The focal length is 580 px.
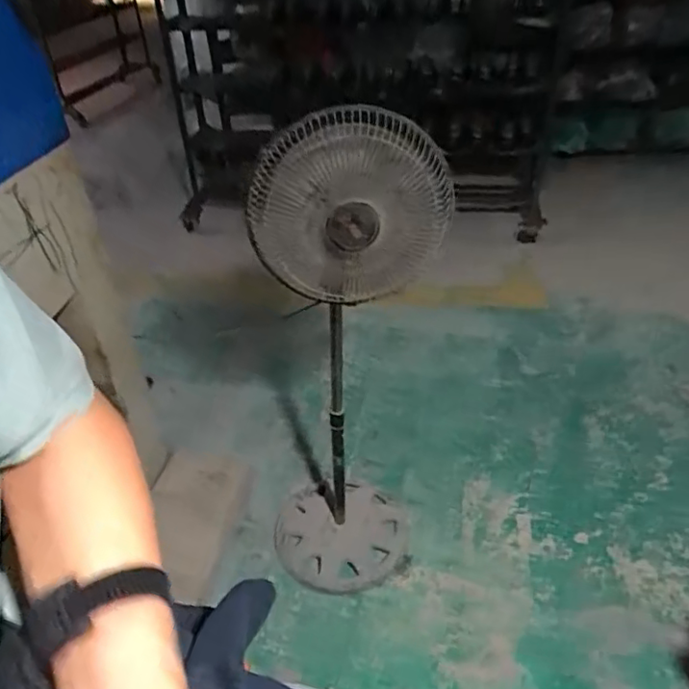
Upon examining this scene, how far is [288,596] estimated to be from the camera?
1.242 m

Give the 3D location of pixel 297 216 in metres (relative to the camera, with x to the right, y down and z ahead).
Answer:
(-0.060, -0.165, 0.743)

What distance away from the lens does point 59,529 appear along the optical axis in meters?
0.348

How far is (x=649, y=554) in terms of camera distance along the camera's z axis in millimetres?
1301

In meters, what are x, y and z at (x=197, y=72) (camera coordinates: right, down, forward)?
(-0.633, -1.172, 2.496)

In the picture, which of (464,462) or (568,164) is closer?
(464,462)

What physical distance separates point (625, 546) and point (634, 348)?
2.462 feet

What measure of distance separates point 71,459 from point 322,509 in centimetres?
107.4

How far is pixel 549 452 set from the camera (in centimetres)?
155.7

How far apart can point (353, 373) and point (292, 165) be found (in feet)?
3.699

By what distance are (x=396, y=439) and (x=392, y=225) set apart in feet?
2.927

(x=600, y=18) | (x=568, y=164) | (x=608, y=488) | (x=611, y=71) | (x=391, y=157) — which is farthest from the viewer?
(x=568, y=164)

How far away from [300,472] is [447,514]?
387mm

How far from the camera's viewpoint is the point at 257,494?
4.719 feet

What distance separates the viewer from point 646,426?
159.6cm

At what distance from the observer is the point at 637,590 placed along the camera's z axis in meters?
1.220

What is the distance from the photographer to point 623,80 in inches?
97.25

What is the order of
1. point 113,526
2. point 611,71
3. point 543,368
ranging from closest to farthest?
point 113,526 → point 543,368 → point 611,71

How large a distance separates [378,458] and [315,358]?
540 millimetres

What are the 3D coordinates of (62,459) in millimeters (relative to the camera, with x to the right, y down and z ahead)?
(-173, 70, 354)

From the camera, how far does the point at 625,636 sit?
1139 mm

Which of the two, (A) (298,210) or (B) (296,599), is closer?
(A) (298,210)

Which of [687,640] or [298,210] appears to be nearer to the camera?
[298,210]
